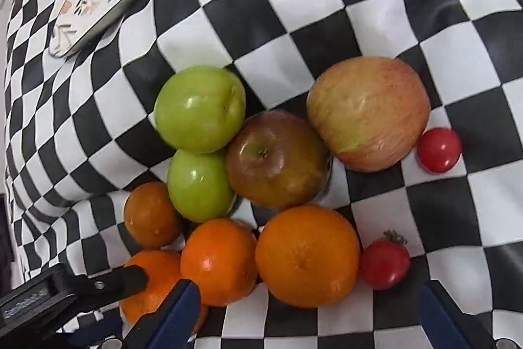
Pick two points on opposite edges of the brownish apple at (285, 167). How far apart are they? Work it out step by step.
Actual size ≈ 5.2 cm
Opposite edges: (238, 133), (319, 192)
Apparent size = √((319 - 238)² + (192 - 133)²) = 100 px
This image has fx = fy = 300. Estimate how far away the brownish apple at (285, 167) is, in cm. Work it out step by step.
Distance = focal length × actual size / apparent size = 300 × 5.2 / 100 = 15.6 cm
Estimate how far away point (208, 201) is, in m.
0.167
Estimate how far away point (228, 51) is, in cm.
14.3
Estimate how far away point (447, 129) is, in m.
0.132
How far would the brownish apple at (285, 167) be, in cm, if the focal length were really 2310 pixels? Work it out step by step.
Distance = focal length × actual size / apparent size = 2310 × 5.2 / 100 = 120.1 cm
